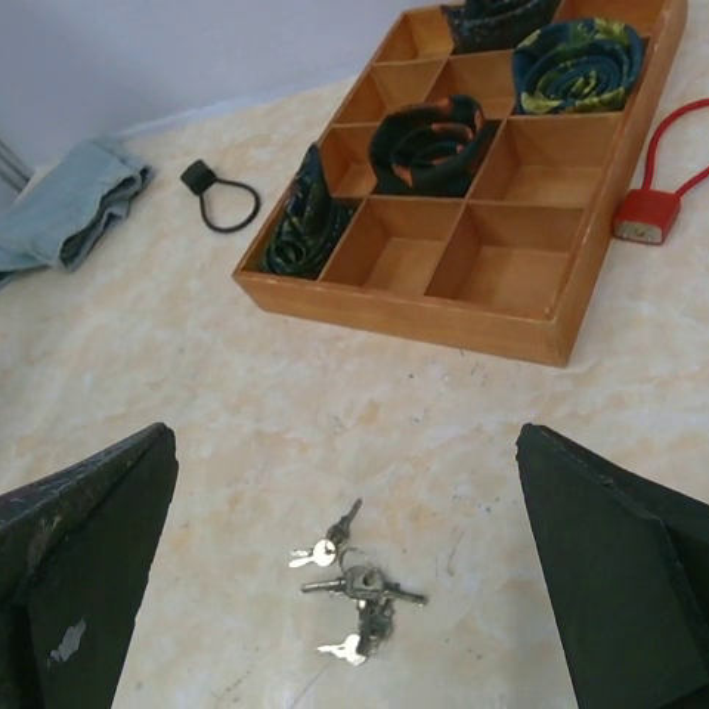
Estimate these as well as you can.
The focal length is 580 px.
[INFO] the key near (346, 650) lateral offset from jaws: left by 0.6 cm
